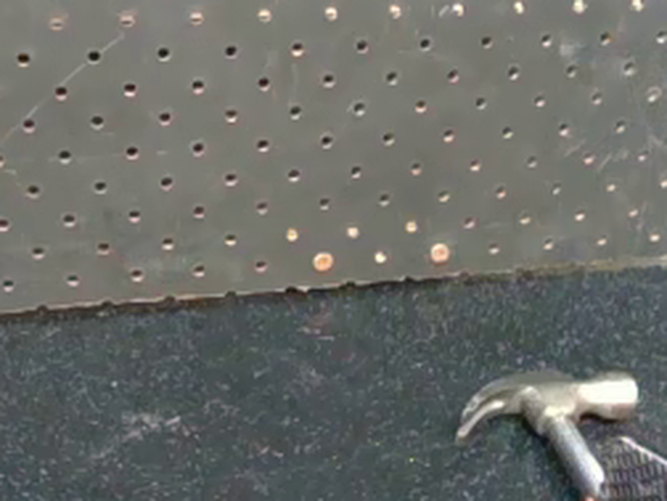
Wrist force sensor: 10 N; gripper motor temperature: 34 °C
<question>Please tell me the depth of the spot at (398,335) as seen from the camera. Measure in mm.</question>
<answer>The camera is 358 mm from the spot at (398,335).</answer>
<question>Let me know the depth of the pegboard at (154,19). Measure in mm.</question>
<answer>Around 305 mm.</answer>
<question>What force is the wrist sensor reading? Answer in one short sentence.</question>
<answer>The wrist force sensor reads 10 N.</answer>
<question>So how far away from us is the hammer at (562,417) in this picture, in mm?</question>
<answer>Estimated at 313 mm.</answer>
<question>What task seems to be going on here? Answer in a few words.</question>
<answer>Possibly picking up a tool</answer>
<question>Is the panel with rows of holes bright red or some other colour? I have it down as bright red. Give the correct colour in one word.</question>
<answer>Grey</answer>
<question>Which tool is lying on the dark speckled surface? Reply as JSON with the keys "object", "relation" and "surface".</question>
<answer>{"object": "hammer", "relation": "on", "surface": "dark speckled surface"}</answer>
